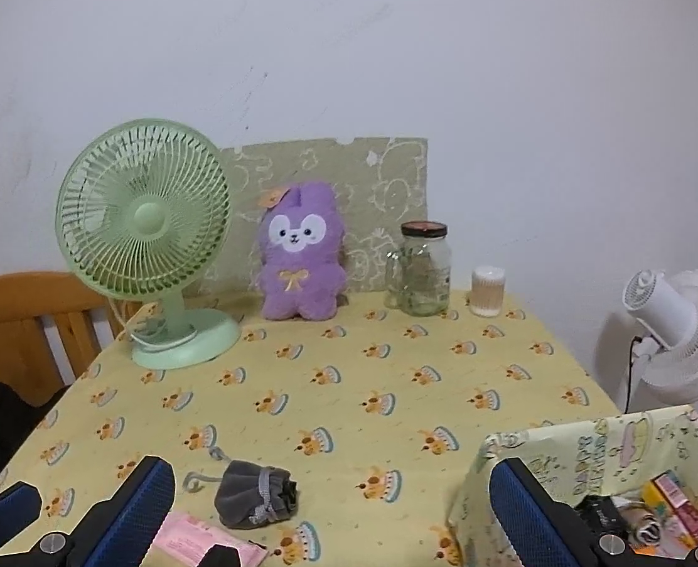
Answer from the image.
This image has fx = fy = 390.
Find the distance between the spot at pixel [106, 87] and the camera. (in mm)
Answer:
554 millimeters
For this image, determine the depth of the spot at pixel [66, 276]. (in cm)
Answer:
63.6 centimeters
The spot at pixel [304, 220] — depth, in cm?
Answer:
59.1 centimeters
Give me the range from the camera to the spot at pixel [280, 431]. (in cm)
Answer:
35.2 centimeters
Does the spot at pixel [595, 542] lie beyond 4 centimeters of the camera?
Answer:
yes
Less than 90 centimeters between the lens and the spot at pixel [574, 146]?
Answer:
yes
